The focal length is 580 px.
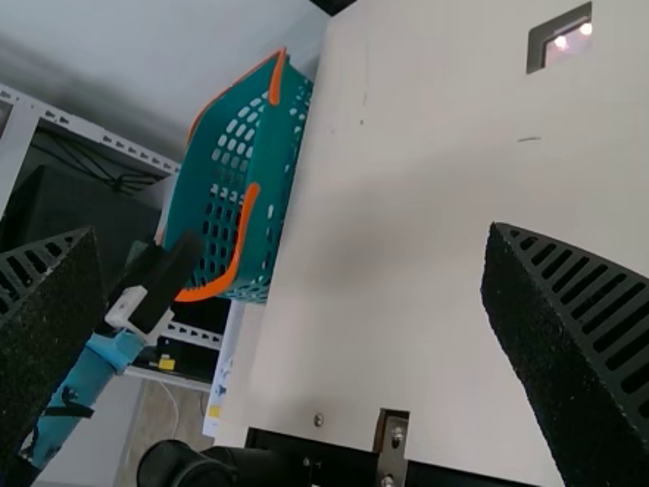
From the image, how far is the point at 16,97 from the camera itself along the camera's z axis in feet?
3.95

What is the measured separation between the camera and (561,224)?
453 millimetres

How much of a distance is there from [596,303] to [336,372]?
1.760ft

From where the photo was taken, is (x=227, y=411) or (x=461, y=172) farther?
(x=227, y=411)

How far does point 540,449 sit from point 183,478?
300mm

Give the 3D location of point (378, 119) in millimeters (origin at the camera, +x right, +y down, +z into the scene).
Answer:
(65, -148, 697)

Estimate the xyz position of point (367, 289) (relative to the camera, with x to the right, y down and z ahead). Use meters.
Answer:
(0.045, 0.048, 0.613)

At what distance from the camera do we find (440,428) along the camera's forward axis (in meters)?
0.48

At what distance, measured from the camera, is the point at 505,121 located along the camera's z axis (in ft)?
1.76

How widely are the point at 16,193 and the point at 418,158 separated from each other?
115.1 cm

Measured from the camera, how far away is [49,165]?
1.42 m

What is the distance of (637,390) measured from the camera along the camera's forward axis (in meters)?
0.07

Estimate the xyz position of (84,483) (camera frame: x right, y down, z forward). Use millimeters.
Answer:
(-1104, 1104, 2631)

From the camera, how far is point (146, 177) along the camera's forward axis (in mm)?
1531

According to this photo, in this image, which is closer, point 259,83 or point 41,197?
point 259,83

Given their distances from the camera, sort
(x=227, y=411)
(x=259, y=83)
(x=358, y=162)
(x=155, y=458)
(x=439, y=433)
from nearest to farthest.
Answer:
(x=439, y=433)
(x=155, y=458)
(x=358, y=162)
(x=227, y=411)
(x=259, y=83)

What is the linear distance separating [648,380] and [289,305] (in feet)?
2.14

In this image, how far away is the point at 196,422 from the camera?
7.577ft

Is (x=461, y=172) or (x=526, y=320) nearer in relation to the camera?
(x=526, y=320)

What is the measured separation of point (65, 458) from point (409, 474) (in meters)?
2.56

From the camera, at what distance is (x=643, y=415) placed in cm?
7.0

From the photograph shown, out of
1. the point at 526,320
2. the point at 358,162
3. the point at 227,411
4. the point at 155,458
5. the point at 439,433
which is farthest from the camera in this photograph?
the point at 227,411

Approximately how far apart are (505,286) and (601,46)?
0.45m
